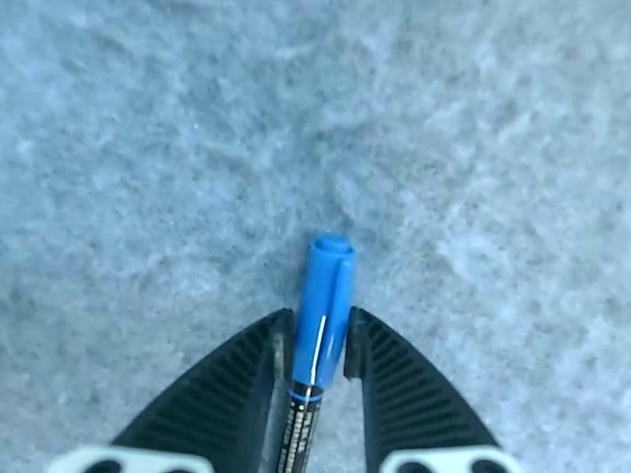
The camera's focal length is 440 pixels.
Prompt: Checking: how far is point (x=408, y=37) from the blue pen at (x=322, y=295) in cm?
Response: 6.5cm

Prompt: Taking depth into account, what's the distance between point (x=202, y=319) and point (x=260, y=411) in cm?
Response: 3.8cm

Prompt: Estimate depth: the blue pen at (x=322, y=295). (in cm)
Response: 11.4cm

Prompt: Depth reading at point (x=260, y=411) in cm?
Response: 10.0cm

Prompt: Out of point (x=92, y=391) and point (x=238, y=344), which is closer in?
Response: Point (x=238, y=344)

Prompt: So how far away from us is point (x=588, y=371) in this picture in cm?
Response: 13.2cm

